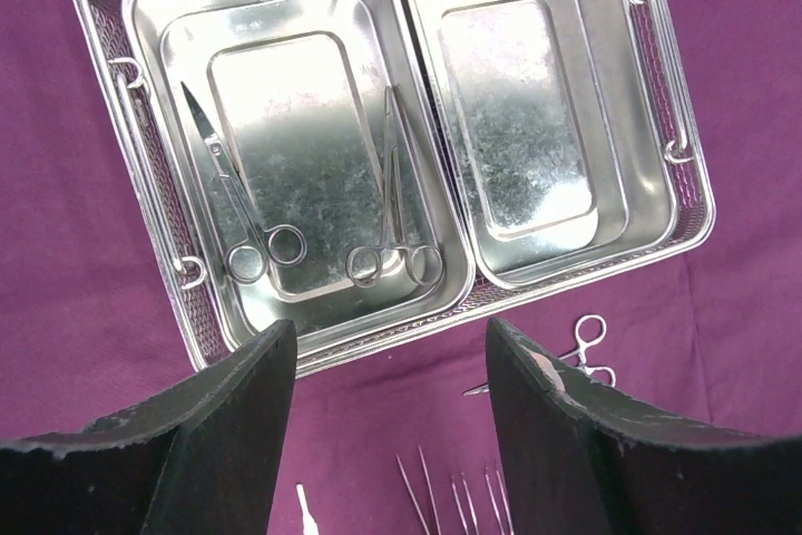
Are my finger tips less than 12 cm off from the cloth near (48,339)? Reply YES or NO.
NO
Are my finger tips less than 10 cm off from the tray near (645,100)? Reply YES or NO.
NO
